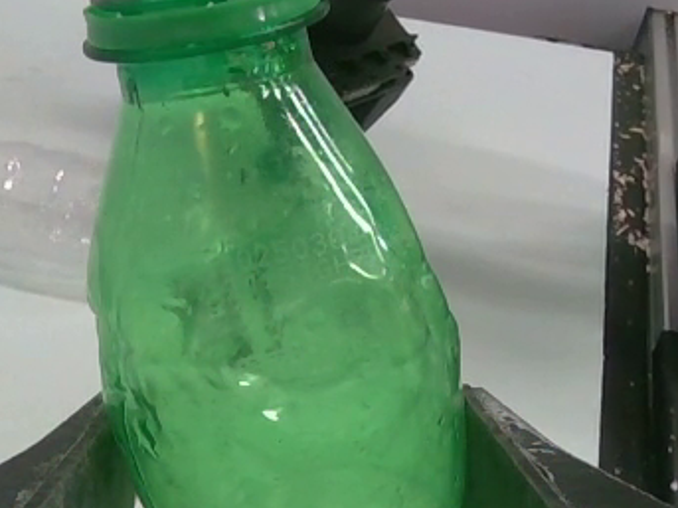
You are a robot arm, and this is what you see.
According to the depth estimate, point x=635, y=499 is 9cm from the camera.
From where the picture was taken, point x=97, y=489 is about 11cm away.
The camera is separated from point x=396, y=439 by 12cm.
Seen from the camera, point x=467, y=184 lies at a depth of 51cm.
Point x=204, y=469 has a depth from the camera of 12cm.
